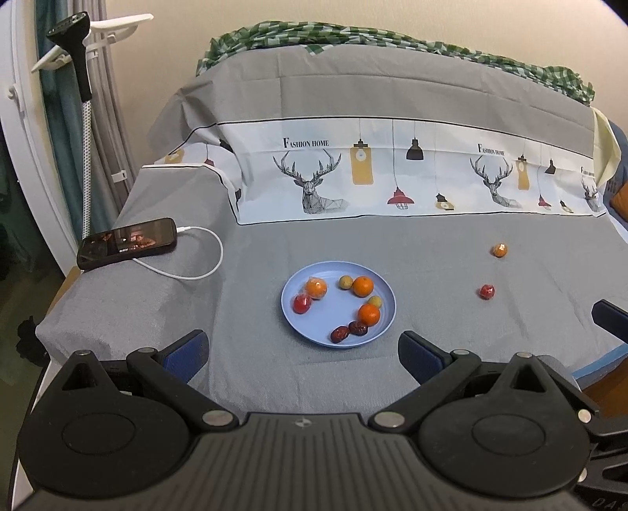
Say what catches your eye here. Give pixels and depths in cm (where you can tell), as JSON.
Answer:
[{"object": "phone", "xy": [126, 244], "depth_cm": 37.8}, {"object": "wrapped orange fruit", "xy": [499, 250], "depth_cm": 60.8}, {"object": "blue plate", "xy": [298, 322], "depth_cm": 49.0}, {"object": "wrapped red fruit", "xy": [487, 292], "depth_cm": 50.7}, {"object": "white charging cable", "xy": [221, 245]}]

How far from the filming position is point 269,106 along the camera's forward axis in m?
0.73

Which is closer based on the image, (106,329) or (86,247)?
(106,329)

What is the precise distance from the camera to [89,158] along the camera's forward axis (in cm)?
60.2

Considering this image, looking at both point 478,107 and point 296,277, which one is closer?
point 296,277

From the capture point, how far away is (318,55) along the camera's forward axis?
0.67 metres

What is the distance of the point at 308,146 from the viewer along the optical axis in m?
0.78

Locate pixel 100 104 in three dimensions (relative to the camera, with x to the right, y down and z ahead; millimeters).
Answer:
(-597, -457, 598)

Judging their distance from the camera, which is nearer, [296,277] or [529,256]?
[296,277]

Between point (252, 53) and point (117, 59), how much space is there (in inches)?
22.49

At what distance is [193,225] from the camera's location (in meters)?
0.47

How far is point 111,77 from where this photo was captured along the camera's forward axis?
0.73 m

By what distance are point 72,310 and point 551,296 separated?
0.90 m

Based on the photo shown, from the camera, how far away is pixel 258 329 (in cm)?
48.3

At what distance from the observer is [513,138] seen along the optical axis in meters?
0.76

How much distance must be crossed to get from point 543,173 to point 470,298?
2.484 ft

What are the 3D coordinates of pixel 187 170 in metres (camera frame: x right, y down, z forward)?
(-0.262, -0.200, 0.583)

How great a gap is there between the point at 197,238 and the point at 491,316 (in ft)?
1.84
